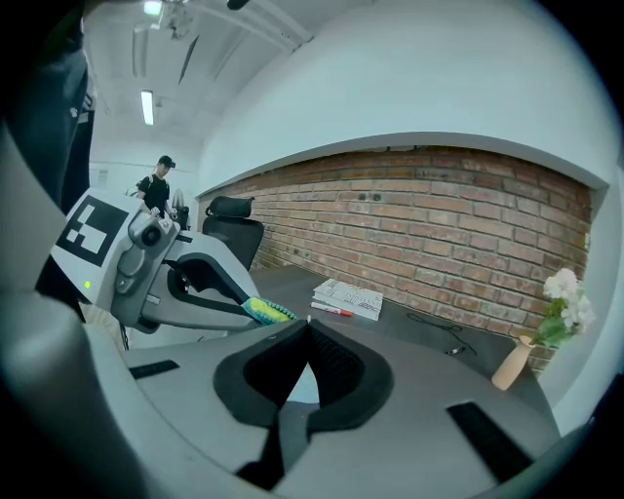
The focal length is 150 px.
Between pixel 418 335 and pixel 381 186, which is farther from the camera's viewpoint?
pixel 381 186

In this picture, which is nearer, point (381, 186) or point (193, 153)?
point (381, 186)

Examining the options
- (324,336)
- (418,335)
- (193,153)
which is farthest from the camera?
(193,153)

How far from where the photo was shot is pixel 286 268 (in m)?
0.875

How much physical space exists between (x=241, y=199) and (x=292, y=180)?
1.228 feet

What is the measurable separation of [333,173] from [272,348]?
84.1cm

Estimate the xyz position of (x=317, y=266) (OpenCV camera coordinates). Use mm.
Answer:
(36, 115, 854)

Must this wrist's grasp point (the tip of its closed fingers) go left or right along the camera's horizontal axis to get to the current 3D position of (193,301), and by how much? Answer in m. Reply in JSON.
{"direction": "left", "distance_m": 0.091}

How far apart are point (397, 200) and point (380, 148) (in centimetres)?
26.8

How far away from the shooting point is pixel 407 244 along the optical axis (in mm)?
546

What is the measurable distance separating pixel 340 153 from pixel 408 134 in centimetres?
38.4

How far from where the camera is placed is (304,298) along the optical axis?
55.5 cm

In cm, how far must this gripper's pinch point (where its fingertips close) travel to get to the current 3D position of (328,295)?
45.0

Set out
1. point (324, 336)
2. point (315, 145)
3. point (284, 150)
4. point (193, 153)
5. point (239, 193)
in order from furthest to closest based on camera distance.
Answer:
point (193, 153) → point (239, 193) → point (284, 150) → point (315, 145) → point (324, 336)

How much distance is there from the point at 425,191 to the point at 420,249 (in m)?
0.238

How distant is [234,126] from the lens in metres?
1.458

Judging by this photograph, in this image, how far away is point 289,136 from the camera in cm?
79.1

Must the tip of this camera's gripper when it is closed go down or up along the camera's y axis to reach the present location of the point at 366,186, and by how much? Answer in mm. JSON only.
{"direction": "up", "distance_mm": 341}

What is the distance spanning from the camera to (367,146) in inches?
22.39

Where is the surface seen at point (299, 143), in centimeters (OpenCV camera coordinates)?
(-6.5, -58.6, 73.3)

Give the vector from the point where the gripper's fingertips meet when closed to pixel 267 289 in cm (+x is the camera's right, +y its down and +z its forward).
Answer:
(-17.6, 12.7, 48.2)

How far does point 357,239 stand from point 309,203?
1.238 ft

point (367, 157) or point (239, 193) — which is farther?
point (239, 193)

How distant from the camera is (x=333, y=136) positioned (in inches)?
23.26

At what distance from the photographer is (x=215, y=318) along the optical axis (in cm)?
9.8

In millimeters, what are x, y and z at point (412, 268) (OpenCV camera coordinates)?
(418, 89, 531)

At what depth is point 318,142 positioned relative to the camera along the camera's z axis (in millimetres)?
652
